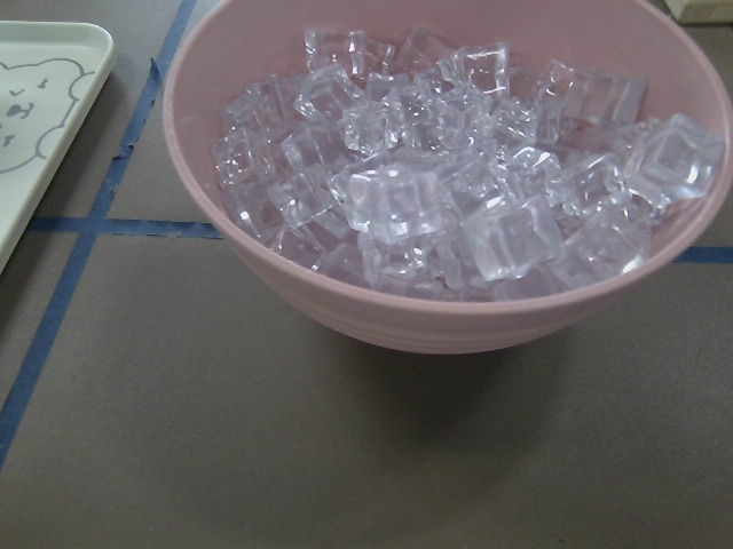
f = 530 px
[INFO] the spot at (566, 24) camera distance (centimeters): 25
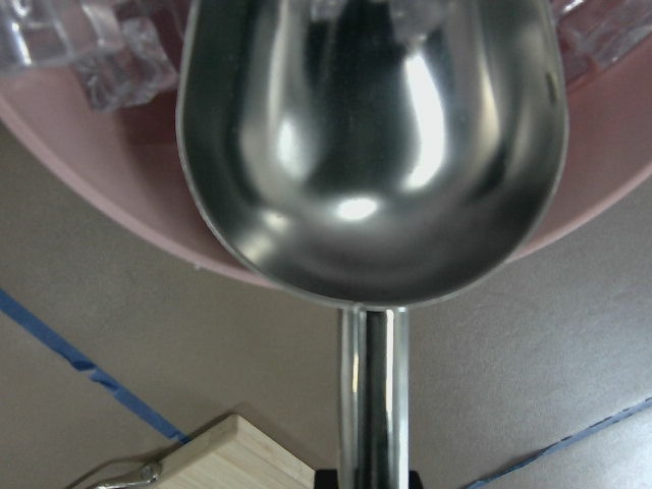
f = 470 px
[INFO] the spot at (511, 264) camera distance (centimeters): 27
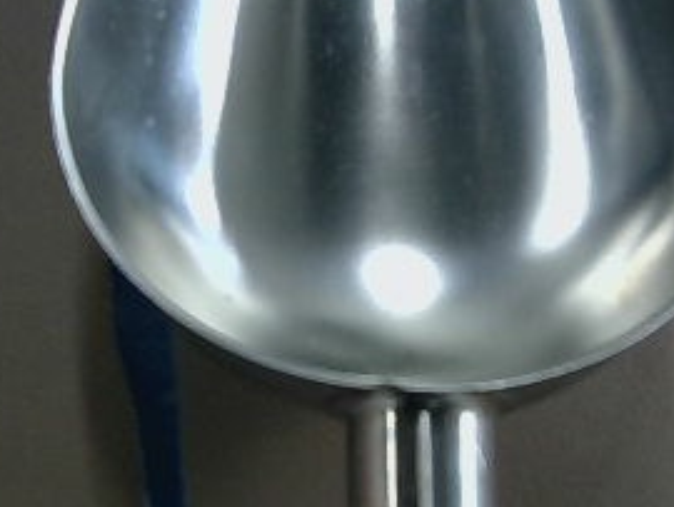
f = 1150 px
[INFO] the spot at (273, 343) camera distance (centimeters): 14
